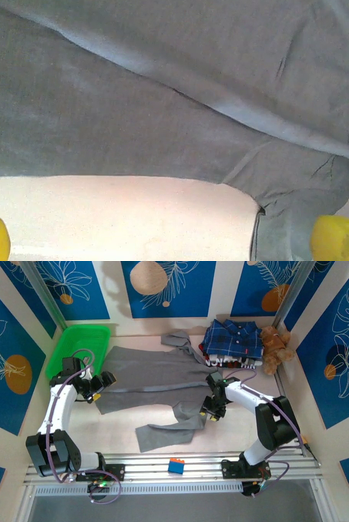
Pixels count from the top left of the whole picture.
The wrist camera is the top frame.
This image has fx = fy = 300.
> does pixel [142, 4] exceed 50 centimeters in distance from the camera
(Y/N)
N
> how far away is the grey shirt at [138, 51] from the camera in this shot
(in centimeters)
Approx. 24.7 centimeters
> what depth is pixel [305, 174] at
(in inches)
Approx. 17.0 inches
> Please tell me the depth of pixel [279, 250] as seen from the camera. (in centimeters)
Approx. 42.9 centimeters
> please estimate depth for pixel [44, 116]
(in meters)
Approx. 0.213 meters
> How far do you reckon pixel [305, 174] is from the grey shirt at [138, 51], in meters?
Approx. 0.308 meters
